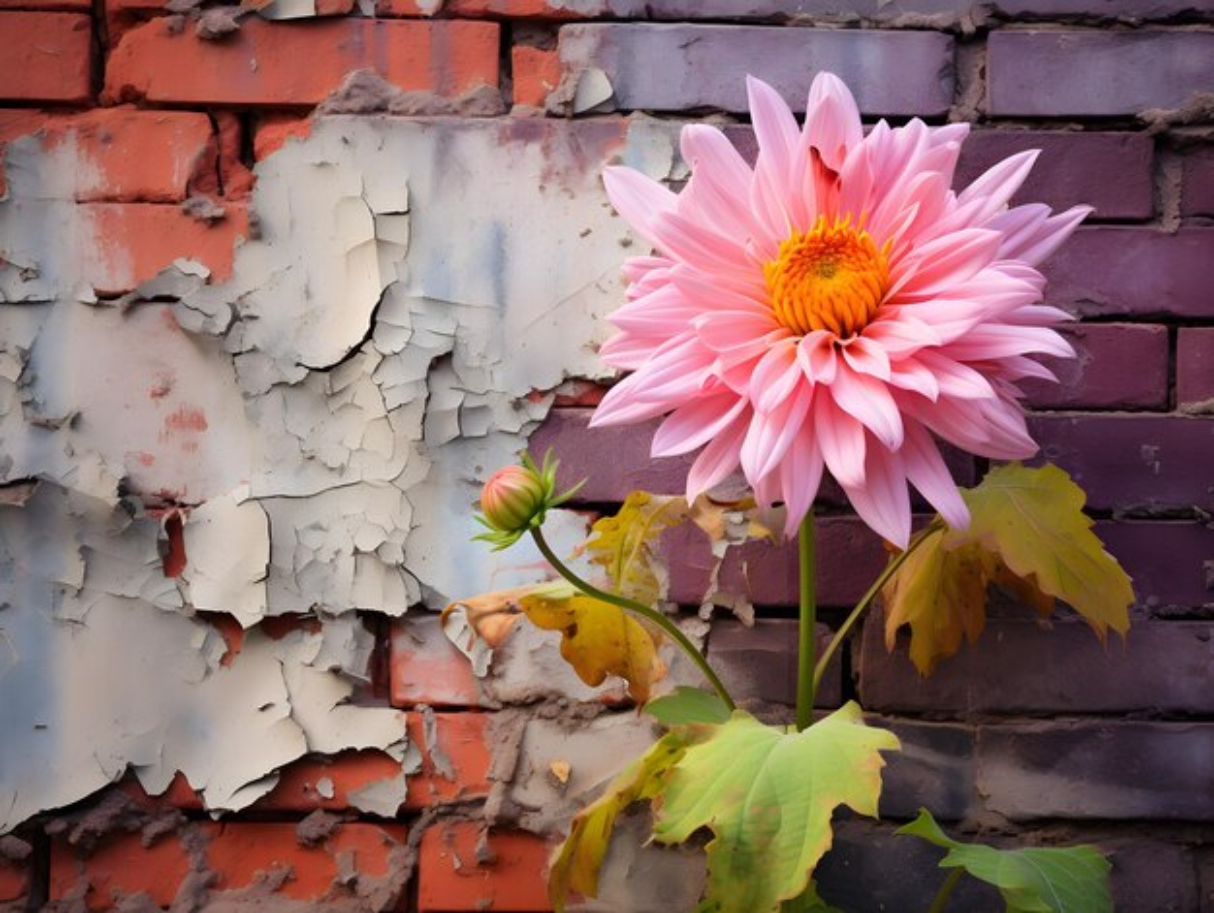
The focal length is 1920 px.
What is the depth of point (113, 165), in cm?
99.5
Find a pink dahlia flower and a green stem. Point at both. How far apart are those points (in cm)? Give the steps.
Pink dahlia flower: at (832, 311), depth ≈ 82.5 cm
Green stem: at (807, 623), depth ≈ 87.1 cm
Gap in the image plane ≈ 13.8 cm
Depth gap = 87.1 − 82.5 = 4.6 cm
Total distance = √(gap in the image plane² + depth gap²) = √(13.8² + 4.6²) = 14.5 cm
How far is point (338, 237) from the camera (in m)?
0.991
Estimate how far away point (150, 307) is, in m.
0.994
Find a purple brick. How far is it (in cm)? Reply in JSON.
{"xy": [640, 470], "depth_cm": 98.8}
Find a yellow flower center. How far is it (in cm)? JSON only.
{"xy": [829, 280], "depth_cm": 82.8}
